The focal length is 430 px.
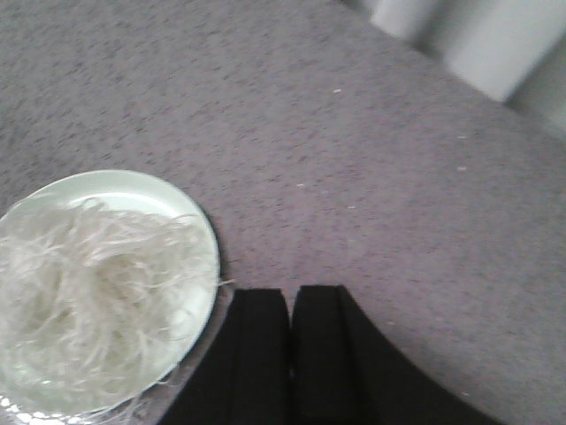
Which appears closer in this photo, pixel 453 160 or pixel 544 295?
pixel 544 295

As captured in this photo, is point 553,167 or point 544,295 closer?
point 544,295

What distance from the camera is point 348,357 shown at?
84 mm

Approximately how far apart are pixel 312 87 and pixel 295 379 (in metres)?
0.400

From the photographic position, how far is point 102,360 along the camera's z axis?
321 millimetres

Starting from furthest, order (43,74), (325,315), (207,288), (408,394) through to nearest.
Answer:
(43,74)
(207,288)
(325,315)
(408,394)

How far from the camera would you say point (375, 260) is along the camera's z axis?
37.8 cm

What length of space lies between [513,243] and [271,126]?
0.811 feet

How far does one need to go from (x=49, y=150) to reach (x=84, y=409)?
221mm

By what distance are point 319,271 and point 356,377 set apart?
0.294 m

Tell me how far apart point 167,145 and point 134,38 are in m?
0.133

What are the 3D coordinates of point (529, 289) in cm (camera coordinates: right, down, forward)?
(21.6, 7.6, 38.1)

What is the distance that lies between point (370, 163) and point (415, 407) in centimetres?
36.5

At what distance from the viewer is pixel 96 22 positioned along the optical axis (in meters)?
0.454

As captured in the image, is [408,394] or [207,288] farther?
[207,288]

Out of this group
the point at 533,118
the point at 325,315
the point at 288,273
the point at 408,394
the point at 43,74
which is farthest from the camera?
the point at 533,118

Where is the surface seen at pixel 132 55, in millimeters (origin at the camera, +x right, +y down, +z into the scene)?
(-149, -148, 442)

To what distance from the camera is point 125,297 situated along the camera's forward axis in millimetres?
339

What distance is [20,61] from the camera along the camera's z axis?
425 mm

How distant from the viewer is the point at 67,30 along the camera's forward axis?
1.464 ft

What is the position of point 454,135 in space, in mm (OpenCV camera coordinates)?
(175, -67, 441)

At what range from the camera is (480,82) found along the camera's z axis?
0.459m

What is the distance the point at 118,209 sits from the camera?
14.47 inches
